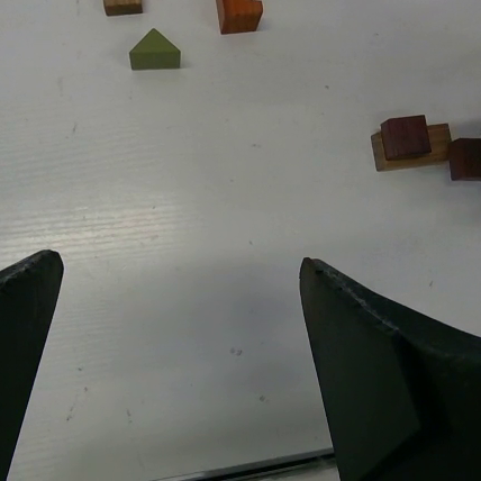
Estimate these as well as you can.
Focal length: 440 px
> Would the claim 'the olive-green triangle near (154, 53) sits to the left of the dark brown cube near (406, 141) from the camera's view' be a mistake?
no
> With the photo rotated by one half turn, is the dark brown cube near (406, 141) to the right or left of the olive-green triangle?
left
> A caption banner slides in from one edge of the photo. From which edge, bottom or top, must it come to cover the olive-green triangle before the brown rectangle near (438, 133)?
top
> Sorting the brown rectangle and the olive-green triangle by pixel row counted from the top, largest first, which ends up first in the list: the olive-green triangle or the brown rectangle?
the brown rectangle
